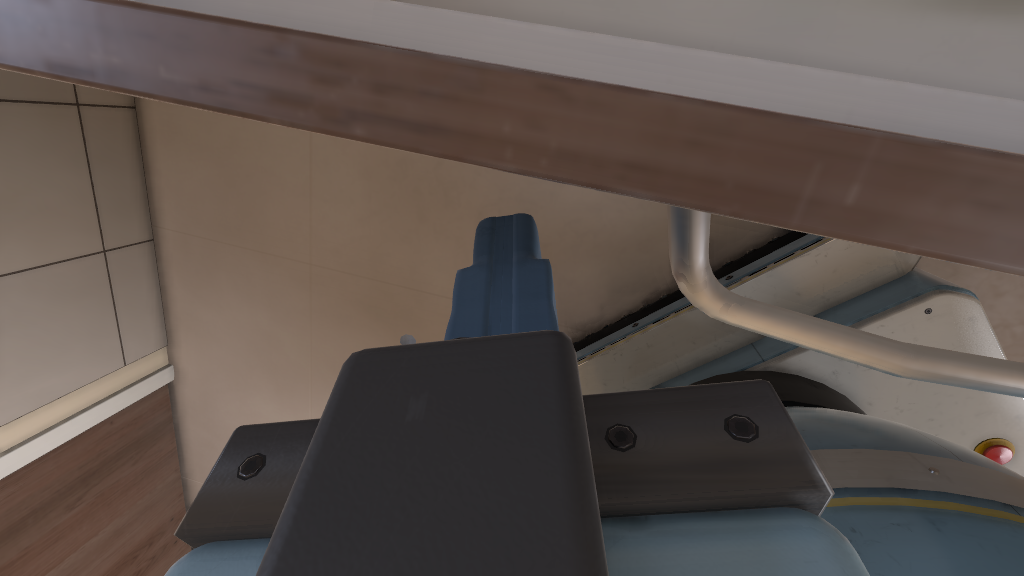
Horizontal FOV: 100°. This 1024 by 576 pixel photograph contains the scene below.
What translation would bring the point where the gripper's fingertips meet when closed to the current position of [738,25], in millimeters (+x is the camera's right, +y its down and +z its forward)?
(76, -74, -12)

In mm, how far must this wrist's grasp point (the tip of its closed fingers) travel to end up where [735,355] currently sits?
668

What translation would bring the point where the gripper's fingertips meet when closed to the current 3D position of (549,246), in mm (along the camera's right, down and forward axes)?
(75, -68, 706)

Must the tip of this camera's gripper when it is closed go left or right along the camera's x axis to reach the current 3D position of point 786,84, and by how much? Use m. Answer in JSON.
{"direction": "right", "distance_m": 0.058}

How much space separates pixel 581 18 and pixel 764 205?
0.115 metres

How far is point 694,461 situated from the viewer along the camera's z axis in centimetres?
6.2

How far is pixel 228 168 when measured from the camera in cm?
94.7

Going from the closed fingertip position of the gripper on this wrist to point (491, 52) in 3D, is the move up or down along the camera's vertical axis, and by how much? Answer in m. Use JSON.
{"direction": "up", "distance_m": 0.040}

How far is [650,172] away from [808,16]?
0.119 metres

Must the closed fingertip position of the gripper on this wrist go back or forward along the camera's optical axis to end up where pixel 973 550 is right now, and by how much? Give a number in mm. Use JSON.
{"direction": "forward", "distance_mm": 135}

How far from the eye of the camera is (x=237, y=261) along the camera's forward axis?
1.025 meters

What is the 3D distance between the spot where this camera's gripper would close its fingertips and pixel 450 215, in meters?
0.748

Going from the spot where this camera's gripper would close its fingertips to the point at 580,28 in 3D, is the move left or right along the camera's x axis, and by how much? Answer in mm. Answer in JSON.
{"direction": "right", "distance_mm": 25}

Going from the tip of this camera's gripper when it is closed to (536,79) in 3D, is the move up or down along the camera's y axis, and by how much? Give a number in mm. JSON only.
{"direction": "up", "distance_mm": 22}

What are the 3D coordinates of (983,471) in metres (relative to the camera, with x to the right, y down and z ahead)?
(0.382, 0.149, 0.351)

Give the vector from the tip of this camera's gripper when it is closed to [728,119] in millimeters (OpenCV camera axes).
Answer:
(36, -13, -87)

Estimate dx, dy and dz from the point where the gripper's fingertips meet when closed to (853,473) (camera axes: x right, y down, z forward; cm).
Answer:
(27.7, 16.4, 19.3)

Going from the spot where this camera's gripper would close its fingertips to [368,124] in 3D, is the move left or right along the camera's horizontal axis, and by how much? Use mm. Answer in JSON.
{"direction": "left", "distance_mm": 27}

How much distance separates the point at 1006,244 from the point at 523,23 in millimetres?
97

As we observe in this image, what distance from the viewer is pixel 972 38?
135 millimetres
